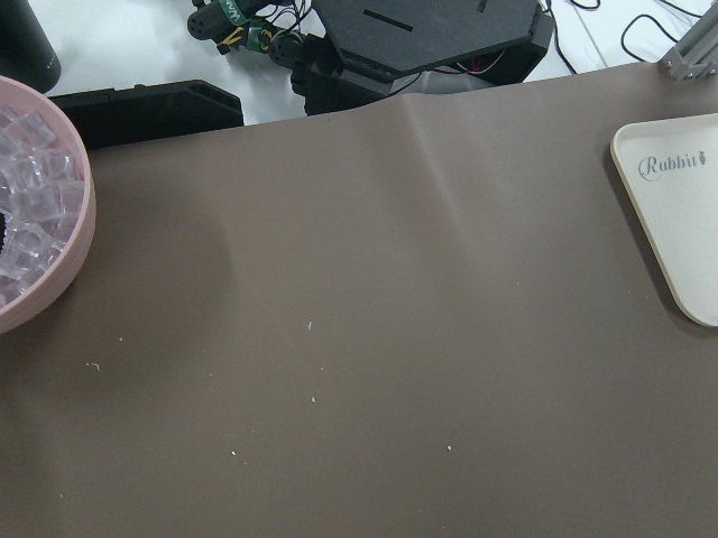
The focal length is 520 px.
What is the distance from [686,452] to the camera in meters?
0.439

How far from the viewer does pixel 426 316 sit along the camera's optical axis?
446mm

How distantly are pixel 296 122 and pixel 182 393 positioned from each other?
0.868 feet

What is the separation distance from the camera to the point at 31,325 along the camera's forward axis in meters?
0.397

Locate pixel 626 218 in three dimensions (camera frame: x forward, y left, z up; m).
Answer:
(0.513, -0.263, 0.053)

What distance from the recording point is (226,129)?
1.575 feet

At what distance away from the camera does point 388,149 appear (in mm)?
498

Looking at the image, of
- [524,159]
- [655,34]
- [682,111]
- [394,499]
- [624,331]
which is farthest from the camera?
[655,34]

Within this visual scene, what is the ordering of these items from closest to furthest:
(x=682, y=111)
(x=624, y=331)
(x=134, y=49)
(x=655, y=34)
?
(x=624, y=331)
(x=682, y=111)
(x=134, y=49)
(x=655, y=34)

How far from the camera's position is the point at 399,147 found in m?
0.500

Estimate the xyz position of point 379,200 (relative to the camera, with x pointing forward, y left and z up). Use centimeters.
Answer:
(47.8, -1.8, 6.6)

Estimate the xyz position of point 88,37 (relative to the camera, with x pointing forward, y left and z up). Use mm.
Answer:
(617, 322, 279)

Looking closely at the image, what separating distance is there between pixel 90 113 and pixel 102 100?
17 millimetres

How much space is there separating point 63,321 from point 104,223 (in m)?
0.086

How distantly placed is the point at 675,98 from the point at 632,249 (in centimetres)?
20.8

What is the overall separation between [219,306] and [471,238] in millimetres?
231

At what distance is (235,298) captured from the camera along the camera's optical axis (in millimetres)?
427

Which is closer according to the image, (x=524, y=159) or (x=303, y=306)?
(x=303, y=306)

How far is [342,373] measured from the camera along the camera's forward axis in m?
0.418

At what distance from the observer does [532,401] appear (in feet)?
1.424

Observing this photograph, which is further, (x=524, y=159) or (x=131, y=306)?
(x=524, y=159)

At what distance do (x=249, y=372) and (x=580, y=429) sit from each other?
0.902 ft

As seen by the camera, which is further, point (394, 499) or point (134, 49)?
point (134, 49)
